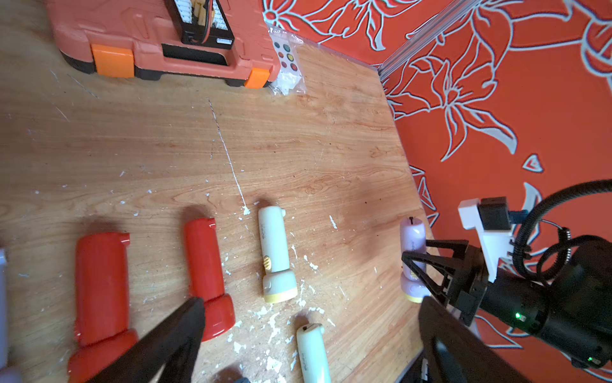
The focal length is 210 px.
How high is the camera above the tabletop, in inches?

Roughly 12.2 inches

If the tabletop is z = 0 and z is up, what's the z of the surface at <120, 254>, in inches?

Roughly 1.1 inches

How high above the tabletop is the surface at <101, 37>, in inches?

Roughly 2.3 inches

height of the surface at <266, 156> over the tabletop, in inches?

Roughly 0.0 inches

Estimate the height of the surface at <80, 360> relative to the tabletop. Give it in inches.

Roughly 1.4 inches

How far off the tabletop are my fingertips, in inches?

Roughly 8.8 inches

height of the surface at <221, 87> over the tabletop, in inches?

Roughly 0.0 inches

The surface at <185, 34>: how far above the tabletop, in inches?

Roughly 2.9 inches

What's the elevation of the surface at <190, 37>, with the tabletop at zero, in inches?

Roughly 2.9 inches

